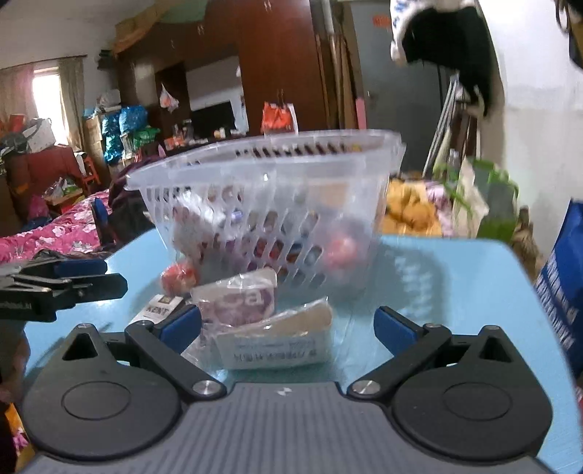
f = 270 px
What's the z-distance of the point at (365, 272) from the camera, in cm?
I'd estimate 23 cm.
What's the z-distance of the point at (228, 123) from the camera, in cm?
I'd estimate 276 cm.
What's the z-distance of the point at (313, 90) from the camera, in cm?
I'd estimate 210 cm.
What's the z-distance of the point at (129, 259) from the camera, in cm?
I'd estimate 37 cm.
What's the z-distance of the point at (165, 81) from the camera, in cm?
I'd estimate 262 cm.
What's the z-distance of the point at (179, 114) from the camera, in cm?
I'd estimate 293 cm.
